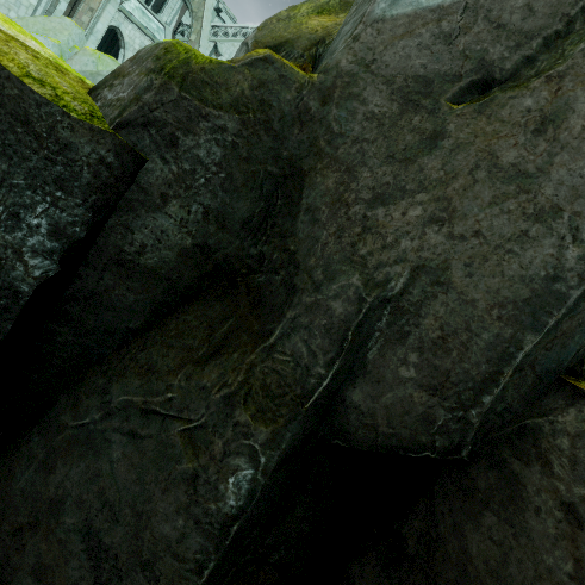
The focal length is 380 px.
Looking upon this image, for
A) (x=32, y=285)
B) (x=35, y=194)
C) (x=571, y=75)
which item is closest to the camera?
(x=571, y=75)

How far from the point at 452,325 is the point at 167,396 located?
176 cm

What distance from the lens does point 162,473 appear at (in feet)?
7.76

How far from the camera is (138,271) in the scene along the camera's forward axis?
269 centimetres

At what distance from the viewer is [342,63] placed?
247cm

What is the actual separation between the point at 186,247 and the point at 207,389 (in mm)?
997

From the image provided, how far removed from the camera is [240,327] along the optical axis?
2549 mm

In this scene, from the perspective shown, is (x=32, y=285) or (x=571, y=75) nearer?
(x=571, y=75)

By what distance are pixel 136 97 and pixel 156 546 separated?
109 inches

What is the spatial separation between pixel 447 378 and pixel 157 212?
2.09 meters

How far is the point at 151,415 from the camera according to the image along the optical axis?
2525 millimetres

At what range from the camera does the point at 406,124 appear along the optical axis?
2.27 metres

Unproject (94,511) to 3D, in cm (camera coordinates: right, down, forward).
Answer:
(-127, 139, 254)

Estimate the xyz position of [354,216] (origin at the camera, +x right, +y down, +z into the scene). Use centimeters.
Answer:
(37, -47, 229)

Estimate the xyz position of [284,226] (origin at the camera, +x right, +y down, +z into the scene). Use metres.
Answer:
(-0.06, -0.46, 2.62)

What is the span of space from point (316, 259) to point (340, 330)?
0.47 metres

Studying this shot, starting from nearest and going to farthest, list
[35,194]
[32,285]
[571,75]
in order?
1. [571,75]
2. [35,194]
3. [32,285]

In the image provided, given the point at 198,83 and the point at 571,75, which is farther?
the point at 198,83

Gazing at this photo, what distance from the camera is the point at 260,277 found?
2716 millimetres

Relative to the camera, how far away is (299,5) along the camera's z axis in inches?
148

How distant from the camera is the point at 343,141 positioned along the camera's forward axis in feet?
7.83

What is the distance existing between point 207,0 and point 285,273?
30.7m
